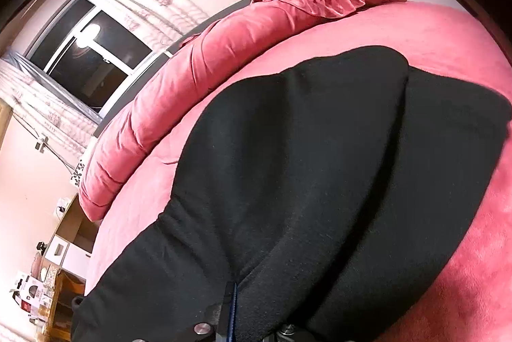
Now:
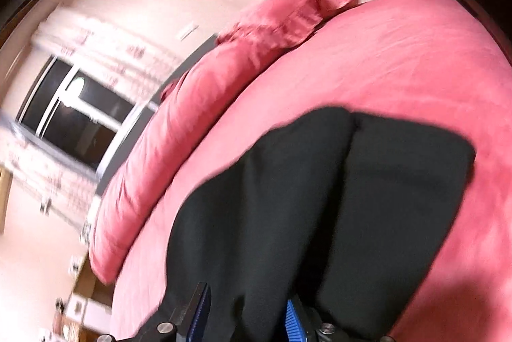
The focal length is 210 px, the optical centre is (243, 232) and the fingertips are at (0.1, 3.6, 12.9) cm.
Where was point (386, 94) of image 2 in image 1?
[430, 65]
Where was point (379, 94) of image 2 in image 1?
[423, 63]
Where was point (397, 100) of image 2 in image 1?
[441, 70]
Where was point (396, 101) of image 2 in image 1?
[439, 71]
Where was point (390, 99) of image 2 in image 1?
[434, 68]
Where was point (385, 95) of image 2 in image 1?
[428, 65]
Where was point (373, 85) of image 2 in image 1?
[417, 57]
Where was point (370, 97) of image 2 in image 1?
[415, 63]
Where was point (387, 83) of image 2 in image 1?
[430, 59]
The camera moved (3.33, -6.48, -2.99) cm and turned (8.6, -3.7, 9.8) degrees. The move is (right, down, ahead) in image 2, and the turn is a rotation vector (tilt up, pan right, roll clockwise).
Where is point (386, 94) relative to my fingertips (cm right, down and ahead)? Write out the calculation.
Match in image 1: (430, 65)
Lens distortion: too large to triangulate
Depth ≈ 14.7 cm
Right of the camera ≈ 15.4 cm
Down from the camera ≈ -14.7 cm
From the fingertips = (right, down, depth) - fingertips = (15.4, -14.7, 14.7) - (0.1, 3.6, 12.9) = (15.3, -18.3, 1.8) cm
Between the fingers? no
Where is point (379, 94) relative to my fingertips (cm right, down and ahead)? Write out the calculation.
Match in image 1: (423, 63)
Lens distortion: too large to triangulate
Depth ≈ 15.5 cm
Right of the camera ≈ 15.0 cm
Down from the camera ≈ -15.0 cm
From the fingertips = (right, down, depth) - fingertips = (15.0, -15.0, 15.5) - (0.1, 3.6, 12.9) = (14.9, -18.6, 2.6) cm
Between the fingers? no
